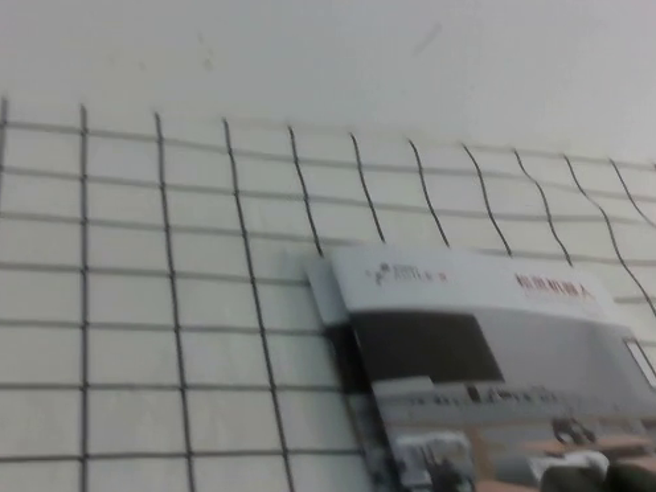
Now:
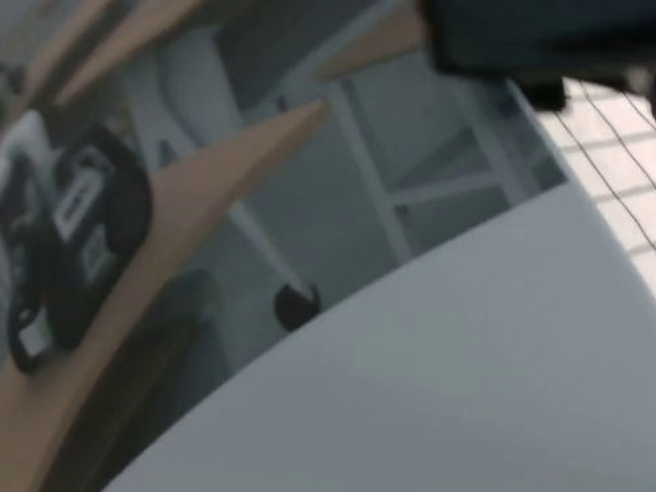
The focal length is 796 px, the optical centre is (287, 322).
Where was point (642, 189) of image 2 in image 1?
out of view
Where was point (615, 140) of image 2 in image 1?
out of view
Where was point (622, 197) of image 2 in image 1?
out of view
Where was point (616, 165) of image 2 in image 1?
out of view
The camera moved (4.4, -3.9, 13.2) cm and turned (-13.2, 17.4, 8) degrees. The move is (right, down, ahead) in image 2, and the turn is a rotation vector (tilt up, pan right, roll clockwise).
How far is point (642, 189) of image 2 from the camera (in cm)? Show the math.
Match in image 1: out of view, so can't triangulate
Estimated depth ≈ 57.2 cm
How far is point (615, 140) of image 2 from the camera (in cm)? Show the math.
Match in image 1: out of view, so can't triangulate
Estimated depth ≈ 59.4 cm
